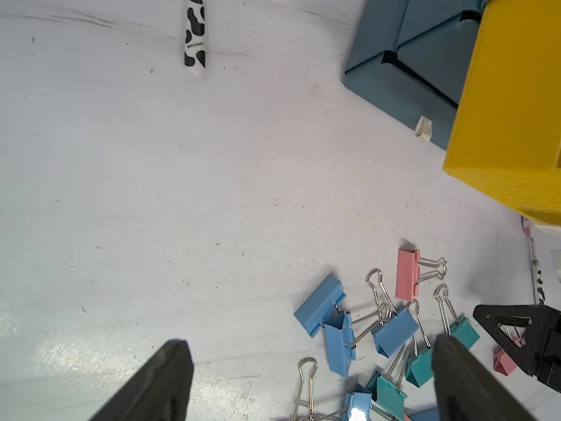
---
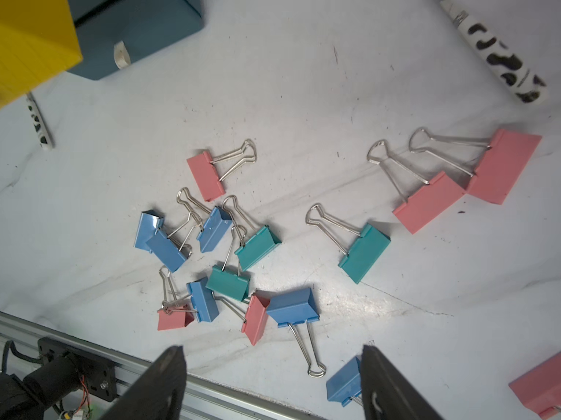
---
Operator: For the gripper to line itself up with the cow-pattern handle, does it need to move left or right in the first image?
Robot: left
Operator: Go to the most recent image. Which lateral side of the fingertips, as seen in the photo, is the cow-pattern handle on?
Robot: right
